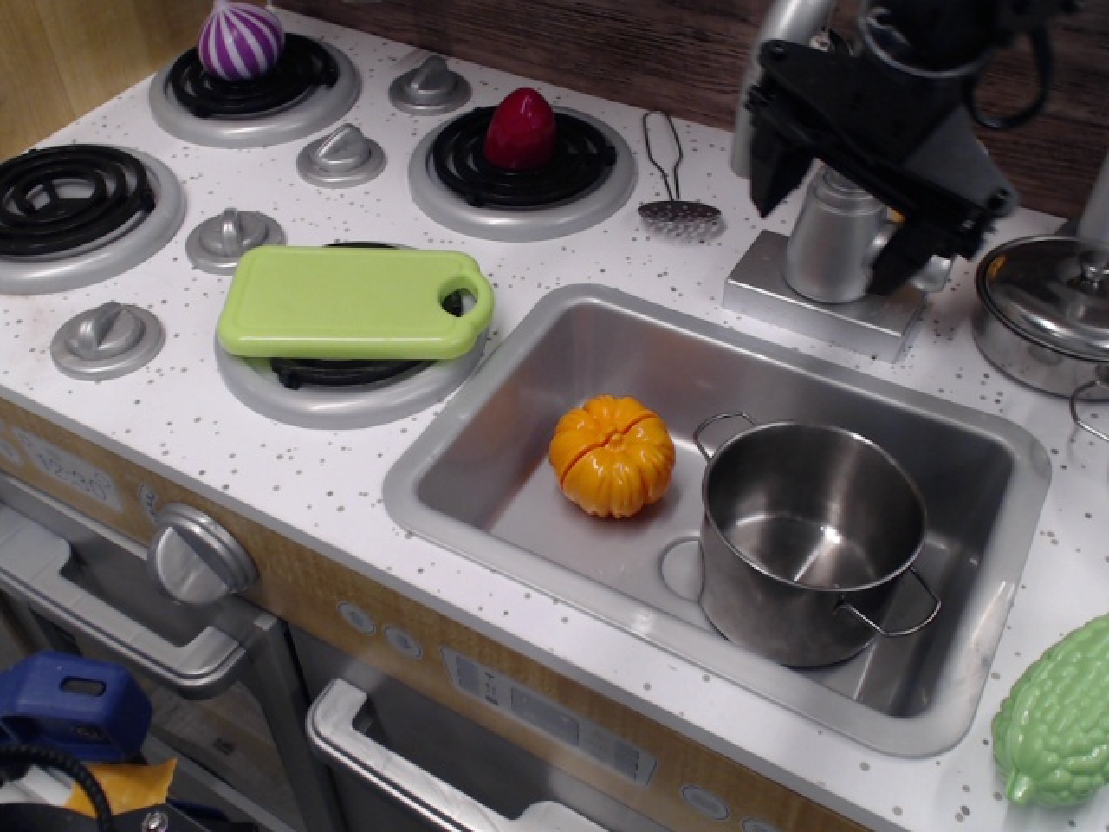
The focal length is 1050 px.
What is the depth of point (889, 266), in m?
0.384
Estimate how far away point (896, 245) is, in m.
0.372
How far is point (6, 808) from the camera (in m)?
0.272
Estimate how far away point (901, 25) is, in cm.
30.8
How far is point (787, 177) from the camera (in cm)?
40.6
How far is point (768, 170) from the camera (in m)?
0.393
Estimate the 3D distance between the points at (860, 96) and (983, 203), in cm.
5.3
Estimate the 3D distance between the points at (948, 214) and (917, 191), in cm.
1.5
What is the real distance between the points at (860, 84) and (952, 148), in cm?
4.2
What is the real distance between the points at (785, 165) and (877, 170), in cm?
3.7
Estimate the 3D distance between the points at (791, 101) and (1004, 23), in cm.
9.2
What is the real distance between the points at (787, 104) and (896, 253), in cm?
6.6
